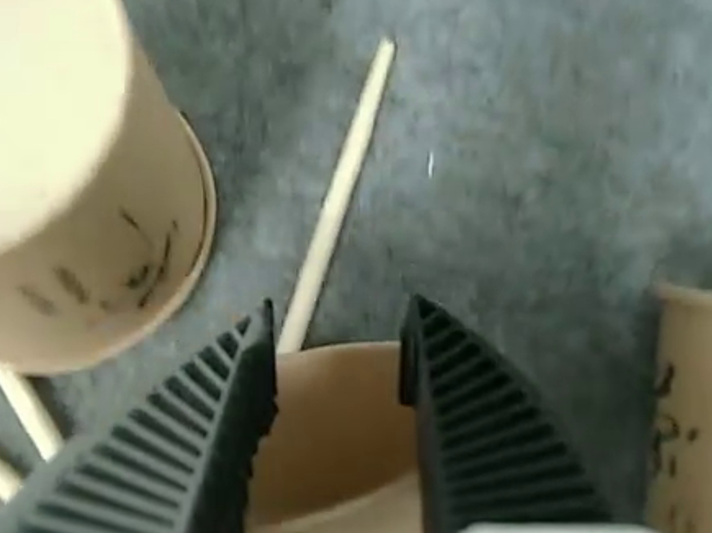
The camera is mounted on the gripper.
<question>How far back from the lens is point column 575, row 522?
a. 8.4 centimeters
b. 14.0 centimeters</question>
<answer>a.</answer>
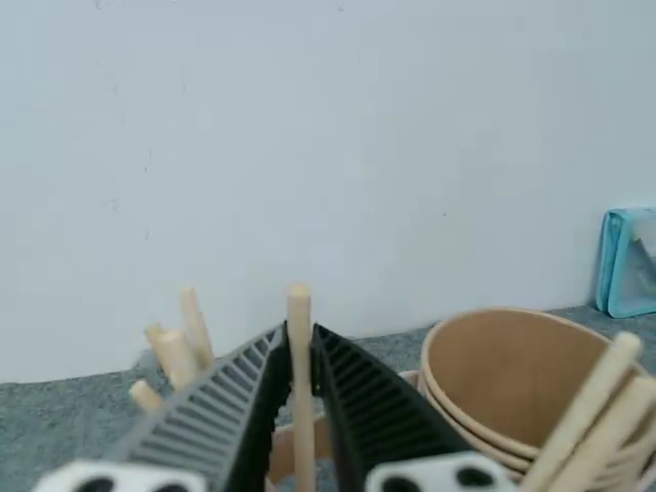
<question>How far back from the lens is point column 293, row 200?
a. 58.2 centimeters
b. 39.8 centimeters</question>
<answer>b.</answer>
